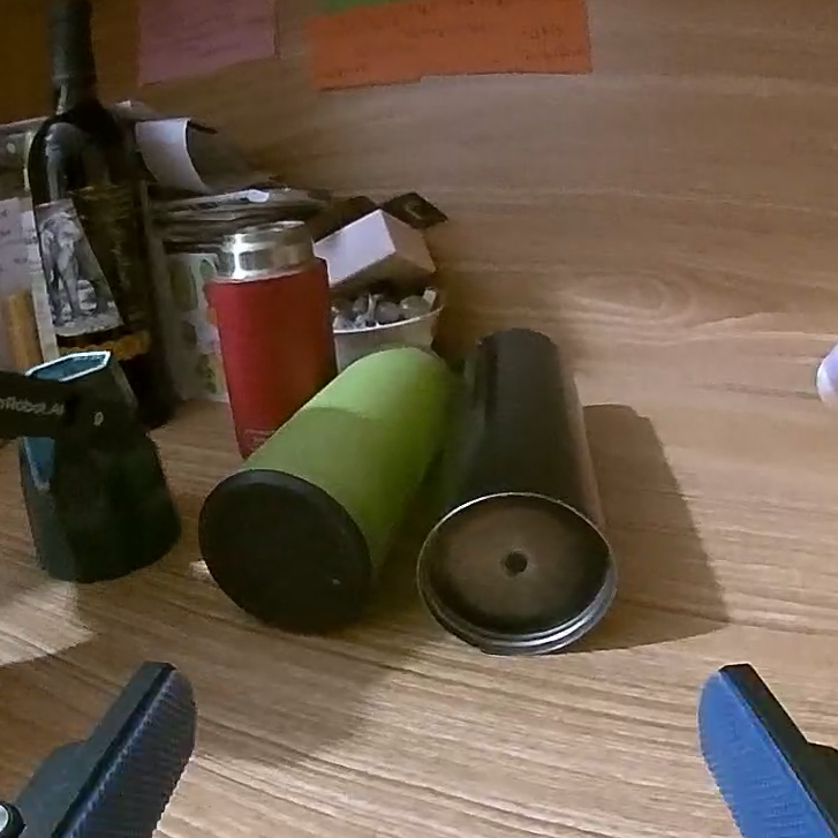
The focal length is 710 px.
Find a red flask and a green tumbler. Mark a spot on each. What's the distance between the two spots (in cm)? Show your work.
Red flask: at (267, 292), depth ~ 32.9 cm
Green tumbler: at (299, 526), depth ~ 23.5 cm
Offset in the image plane ~ 11.4 cm
Depth offset = 32.9 - 23.5 = 9.4 cm
Straight-line distance = sqrt(offset in the image plane**2 + depth offset**2) = sqrt(11.4**2 + 9.4**2) = 14.8 cm
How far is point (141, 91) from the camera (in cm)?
52.3
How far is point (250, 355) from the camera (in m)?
0.345
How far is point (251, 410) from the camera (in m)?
0.360
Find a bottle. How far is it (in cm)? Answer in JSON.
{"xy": [82, 161], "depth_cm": 36.1}
